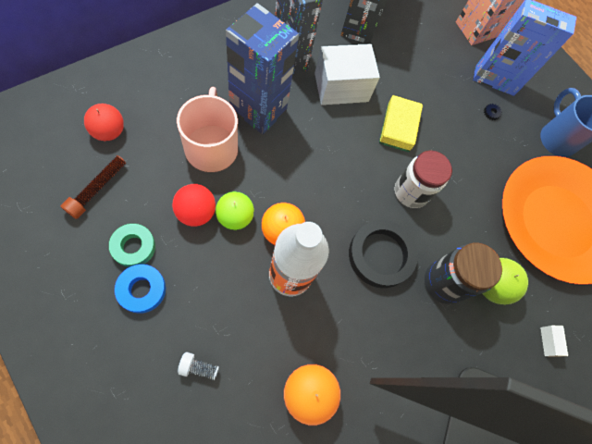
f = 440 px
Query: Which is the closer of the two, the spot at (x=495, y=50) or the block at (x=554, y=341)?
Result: the block at (x=554, y=341)
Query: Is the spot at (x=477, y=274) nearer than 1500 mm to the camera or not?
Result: yes
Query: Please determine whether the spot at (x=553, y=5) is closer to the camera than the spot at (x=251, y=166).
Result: no
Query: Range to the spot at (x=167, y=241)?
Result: approximately 702 mm
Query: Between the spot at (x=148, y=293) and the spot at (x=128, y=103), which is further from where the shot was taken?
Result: the spot at (x=128, y=103)
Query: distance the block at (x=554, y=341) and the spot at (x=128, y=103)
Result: approximately 806 mm
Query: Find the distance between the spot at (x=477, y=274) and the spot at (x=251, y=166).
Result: approximately 399 mm
